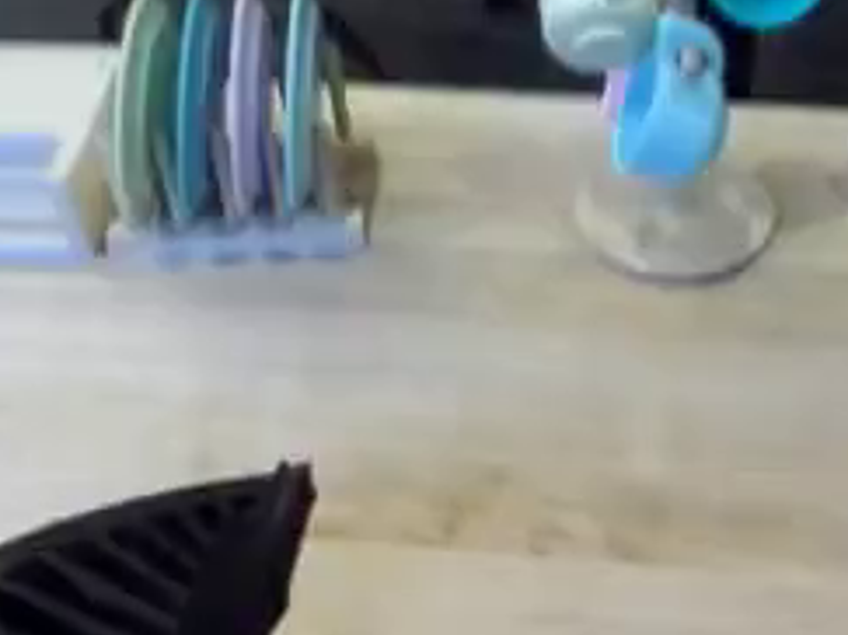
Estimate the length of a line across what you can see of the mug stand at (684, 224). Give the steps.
True size: about 10.0 cm
Opposite edges: (582, 233), (776, 216)
Size in the image = sqrt((776 - 582)^2 + (233 - 216)^2) = 195 px
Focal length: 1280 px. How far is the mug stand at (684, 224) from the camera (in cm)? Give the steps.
Depth = focal length * true size / size in the image = 1280 * 10.0 / 195 = 65.6 cm
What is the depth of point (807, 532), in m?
0.533
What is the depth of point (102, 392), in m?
0.585
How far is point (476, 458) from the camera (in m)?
0.559
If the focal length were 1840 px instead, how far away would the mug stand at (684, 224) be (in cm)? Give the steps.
Depth = focal length * true size / size in the image = 1840 * 10.0 / 195 = 94.4 cm
